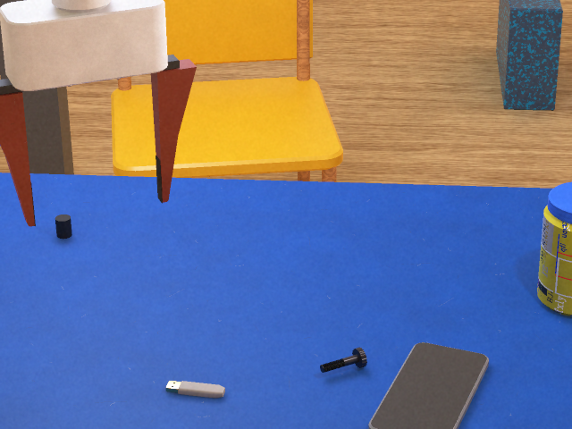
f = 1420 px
range to the plug at (196, 389) ... 1.3 m
the bolt at (347, 361) depth from viewpoint ... 1.3 m
farther target (pixel (329, 174), pixel (569, 311)) ... pixel (329, 174)
the cap at (63, 226) camera range ... 1.6 m
depth to pixel (4, 169) ... 3.7 m
more distant of pixel (396, 254) / pixel (471, 74) ... pixel (471, 74)
